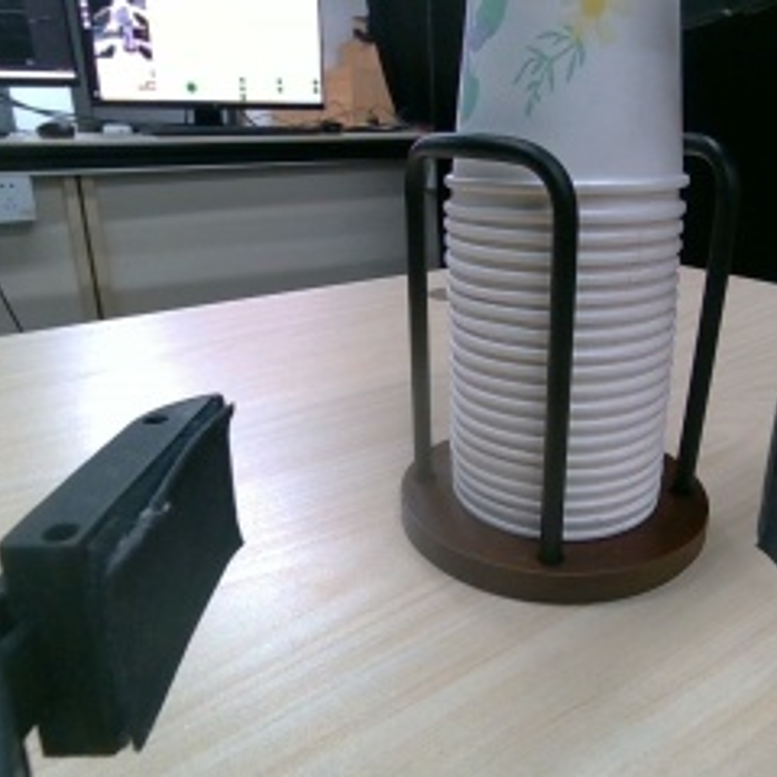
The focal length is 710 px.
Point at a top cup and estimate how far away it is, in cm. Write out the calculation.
Location: (571, 76)
Endpoints: (461, 90), (678, 90)
Apparent span = 678 - 461 = 217 px
Physical span: about 5.9 cm
Distance from the camera = focal length * physical span / apparent span = 710 * 5.9 / 217 = 19.3 cm
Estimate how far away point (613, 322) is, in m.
0.196
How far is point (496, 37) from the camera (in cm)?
18.3
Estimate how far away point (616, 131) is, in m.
0.181
